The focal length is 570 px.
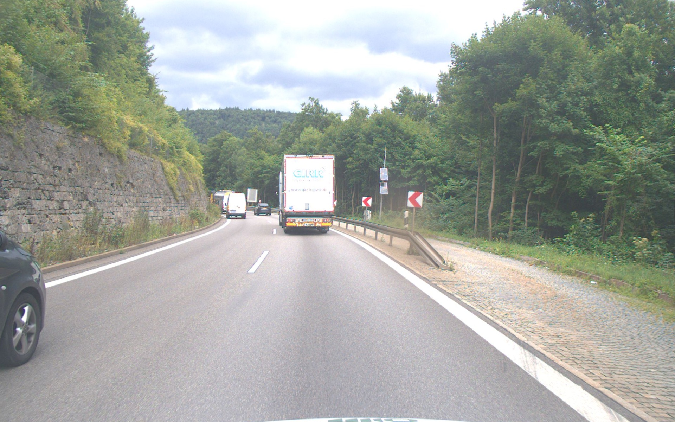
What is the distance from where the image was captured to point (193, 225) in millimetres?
32981

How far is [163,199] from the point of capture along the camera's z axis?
30270mm

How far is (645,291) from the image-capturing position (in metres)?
13.3

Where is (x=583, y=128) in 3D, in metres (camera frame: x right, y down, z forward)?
(12.62, -3.94, 29.86)

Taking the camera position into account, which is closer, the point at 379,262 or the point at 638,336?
the point at 638,336

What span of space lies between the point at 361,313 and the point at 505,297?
12.6 ft

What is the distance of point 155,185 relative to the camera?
2908 cm

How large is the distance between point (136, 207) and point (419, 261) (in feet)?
45.6

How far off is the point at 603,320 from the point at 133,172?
69.9 ft

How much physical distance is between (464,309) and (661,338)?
8.88 feet

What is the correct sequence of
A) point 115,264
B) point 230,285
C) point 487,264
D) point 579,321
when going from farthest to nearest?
point 487,264 > point 115,264 > point 230,285 > point 579,321

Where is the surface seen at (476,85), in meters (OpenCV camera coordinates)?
(8.01, -6.95, 34.05)

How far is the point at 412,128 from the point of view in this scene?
231 ft

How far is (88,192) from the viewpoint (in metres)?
19.0

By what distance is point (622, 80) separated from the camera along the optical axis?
2903cm

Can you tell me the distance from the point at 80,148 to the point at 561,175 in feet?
93.6

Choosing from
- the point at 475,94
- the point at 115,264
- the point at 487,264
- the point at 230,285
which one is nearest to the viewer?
the point at 230,285

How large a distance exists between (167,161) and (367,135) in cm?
4029

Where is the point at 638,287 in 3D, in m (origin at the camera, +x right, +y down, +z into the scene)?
(7.23, 1.85, 13.86)

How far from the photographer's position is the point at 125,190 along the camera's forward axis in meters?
23.3

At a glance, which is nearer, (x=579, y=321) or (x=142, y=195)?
(x=579, y=321)

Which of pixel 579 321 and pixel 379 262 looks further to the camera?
pixel 379 262

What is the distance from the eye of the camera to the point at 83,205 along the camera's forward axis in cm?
1838
